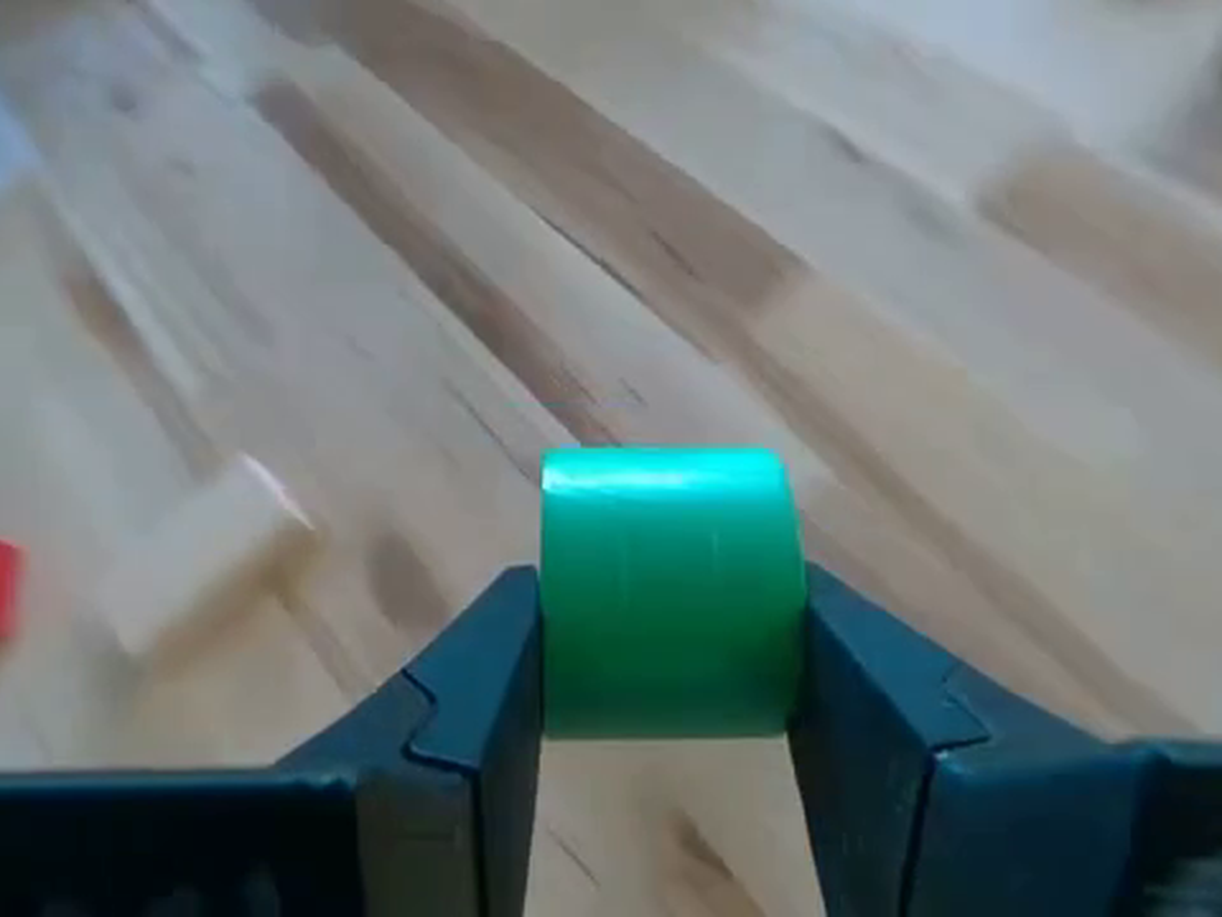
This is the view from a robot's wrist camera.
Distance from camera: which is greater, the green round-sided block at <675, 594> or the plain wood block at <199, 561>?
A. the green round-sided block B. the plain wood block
B. the plain wood block
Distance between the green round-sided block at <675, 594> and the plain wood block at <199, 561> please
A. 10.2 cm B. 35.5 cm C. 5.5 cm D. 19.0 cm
D. 19.0 cm
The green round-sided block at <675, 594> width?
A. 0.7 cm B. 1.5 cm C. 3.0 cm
C. 3.0 cm
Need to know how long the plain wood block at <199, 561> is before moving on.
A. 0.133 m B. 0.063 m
B. 0.063 m
